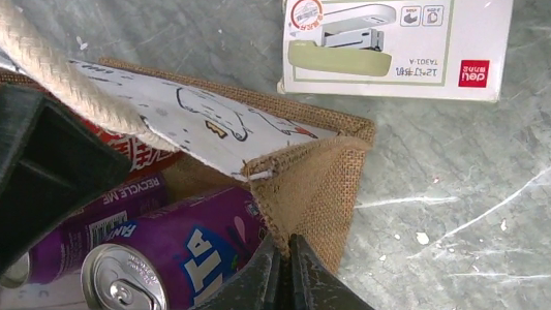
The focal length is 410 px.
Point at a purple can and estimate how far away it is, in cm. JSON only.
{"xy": [59, 255], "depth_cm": 22.8}
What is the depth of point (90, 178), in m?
0.187
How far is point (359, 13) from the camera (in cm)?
20.2
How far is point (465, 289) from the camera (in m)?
0.251
